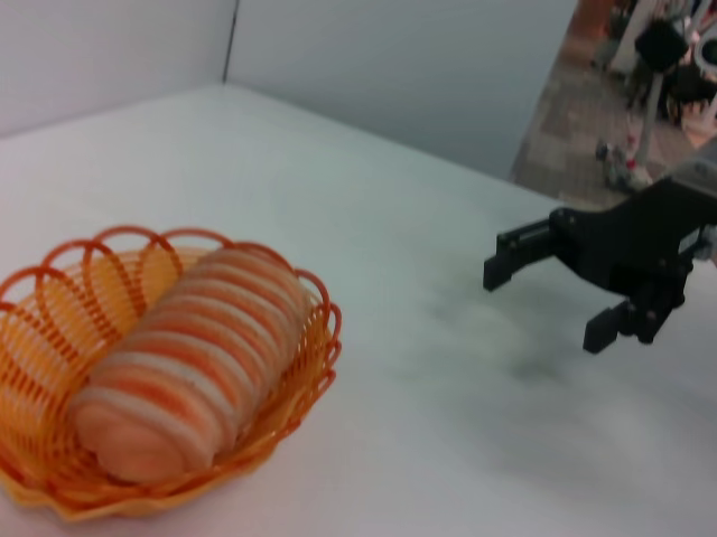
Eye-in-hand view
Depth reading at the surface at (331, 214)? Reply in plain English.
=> Approximately 55.2 cm.
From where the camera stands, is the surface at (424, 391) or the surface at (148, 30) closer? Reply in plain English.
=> Closer: the surface at (424, 391)
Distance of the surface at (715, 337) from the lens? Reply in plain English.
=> It's 53.5 cm away.
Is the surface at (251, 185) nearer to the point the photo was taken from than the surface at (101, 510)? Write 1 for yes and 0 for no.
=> 0
